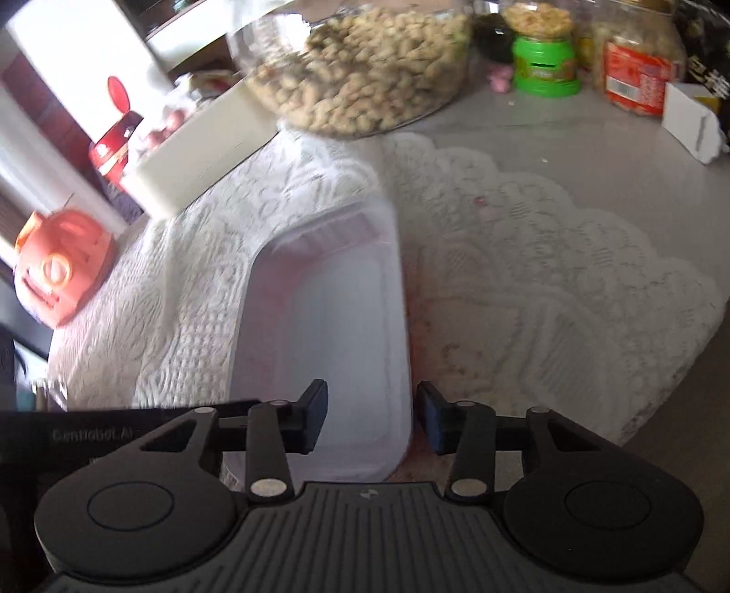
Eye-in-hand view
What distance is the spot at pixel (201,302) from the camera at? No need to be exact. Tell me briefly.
About 29 cm.

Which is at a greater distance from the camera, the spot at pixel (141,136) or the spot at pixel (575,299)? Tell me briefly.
My answer is the spot at pixel (141,136).

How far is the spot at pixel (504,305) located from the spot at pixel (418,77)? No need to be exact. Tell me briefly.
My estimate is 23 cm.

